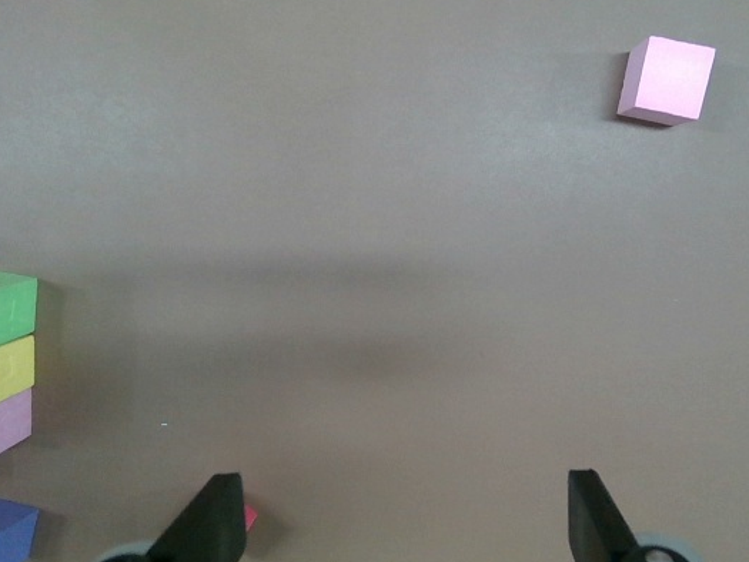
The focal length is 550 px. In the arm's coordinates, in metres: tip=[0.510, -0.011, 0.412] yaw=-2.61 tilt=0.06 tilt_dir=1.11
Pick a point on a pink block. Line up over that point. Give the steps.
Pink block: at (666, 74)
Spot straight below the gripper: (451, 274)
Gap right in the picture ~ 0.194 m
Gap up in the picture ~ 0.185 m
Picture right, in the arm's axes = (cos(yaw), sin(yaw)) = (cos(-2.61), sin(-2.61)) = (-0.862, -0.507)
Picture up, in the arm's axes = (-sin(yaw), cos(yaw)) = (0.507, -0.862)
Move = gap right * picture right + gap up * picture up = 0.194 * (-0.862, -0.507) + 0.185 * (0.507, -0.862) = (-0.073, -0.258) m
Goal = tip + move = (0.510, -0.011) + (-0.073, -0.258) = (0.437, -0.269) m
Distance to move = sqrt((-0.073)**2 + (-0.258)**2) = 0.268 m
Already lined up (within 0.02 m)? 0.268 >= 0.02, so no
